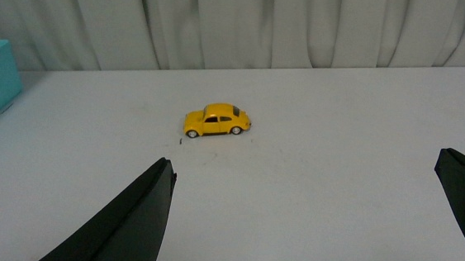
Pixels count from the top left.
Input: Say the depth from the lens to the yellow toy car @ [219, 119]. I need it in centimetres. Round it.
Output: Roughly 49 centimetres.
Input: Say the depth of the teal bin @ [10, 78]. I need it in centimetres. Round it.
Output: Roughly 60 centimetres.
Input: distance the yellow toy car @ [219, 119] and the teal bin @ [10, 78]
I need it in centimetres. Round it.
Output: Roughly 42 centimetres.
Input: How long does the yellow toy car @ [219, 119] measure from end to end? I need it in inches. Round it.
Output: Roughly 4 inches.
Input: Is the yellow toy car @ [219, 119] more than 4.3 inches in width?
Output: No.
